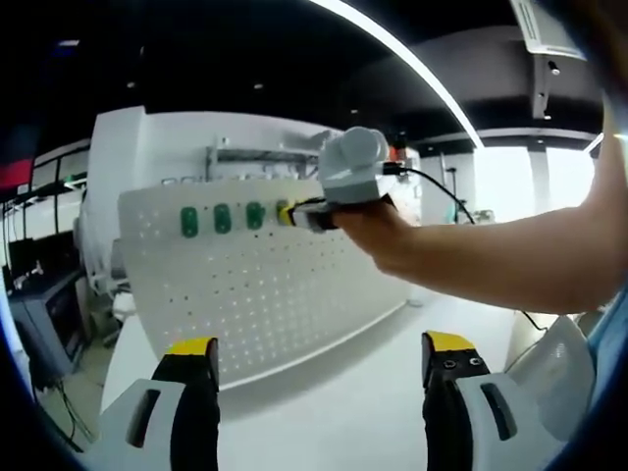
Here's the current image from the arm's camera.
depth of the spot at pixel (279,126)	2.9 m
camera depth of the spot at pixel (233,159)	2.4 m
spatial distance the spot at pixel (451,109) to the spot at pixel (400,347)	3.5 m
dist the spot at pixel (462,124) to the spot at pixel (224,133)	4.0 m
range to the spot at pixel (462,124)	2.7 m
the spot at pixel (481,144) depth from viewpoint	3.6 m
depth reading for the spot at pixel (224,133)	2.4 m
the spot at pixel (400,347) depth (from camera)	0.4 m
